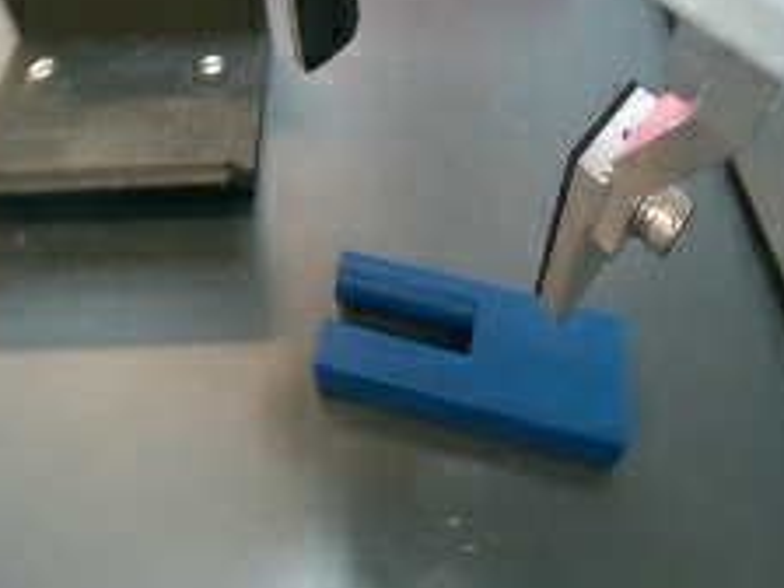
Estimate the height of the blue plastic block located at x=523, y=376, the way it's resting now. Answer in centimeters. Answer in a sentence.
I'd say 1.5 cm.
